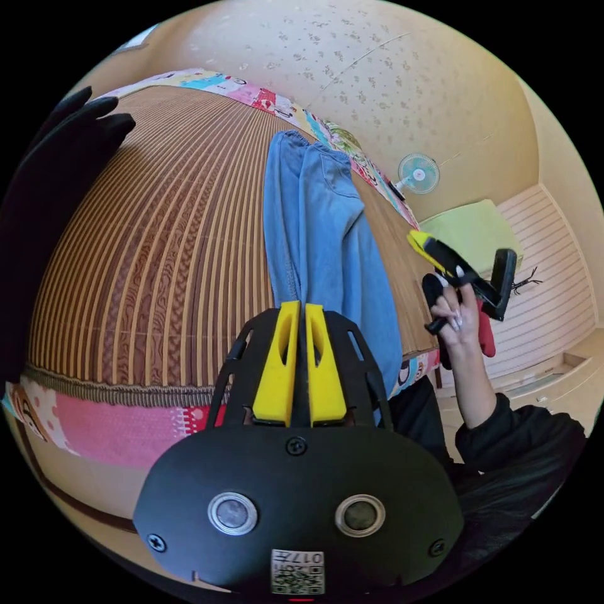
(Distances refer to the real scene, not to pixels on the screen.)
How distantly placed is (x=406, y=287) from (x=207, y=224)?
59.4 centimetres

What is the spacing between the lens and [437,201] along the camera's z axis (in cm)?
177.0

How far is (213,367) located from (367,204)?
2.482 feet

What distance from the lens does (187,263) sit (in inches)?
5.95

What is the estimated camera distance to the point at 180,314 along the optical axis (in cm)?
13.3

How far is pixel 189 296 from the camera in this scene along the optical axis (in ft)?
0.468

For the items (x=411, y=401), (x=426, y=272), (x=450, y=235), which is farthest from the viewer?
(x=450, y=235)

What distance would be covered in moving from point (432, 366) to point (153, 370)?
76.8cm

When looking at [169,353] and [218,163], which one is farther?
[218,163]

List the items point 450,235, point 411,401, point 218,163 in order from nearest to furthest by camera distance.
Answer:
point 218,163 → point 411,401 → point 450,235

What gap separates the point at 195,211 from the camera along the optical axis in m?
0.173

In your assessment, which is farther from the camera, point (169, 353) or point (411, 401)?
point (411, 401)

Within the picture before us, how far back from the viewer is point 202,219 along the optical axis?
17.6cm

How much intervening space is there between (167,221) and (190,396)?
0.593 ft

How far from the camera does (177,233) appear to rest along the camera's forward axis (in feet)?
0.500

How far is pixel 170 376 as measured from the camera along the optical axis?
4.40 inches

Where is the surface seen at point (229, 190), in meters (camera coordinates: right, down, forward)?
(-0.113, -0.174, 0.215)

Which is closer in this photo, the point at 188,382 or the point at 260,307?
the point at 188,382

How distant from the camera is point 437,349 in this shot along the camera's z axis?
0.566 m

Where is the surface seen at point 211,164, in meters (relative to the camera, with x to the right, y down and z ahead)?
(-0.155, -0.238, 0.211)

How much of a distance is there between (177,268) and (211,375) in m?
0.105

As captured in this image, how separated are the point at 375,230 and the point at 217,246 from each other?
53.8 cm

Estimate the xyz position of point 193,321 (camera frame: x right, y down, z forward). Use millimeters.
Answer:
(-99, 12, 138)
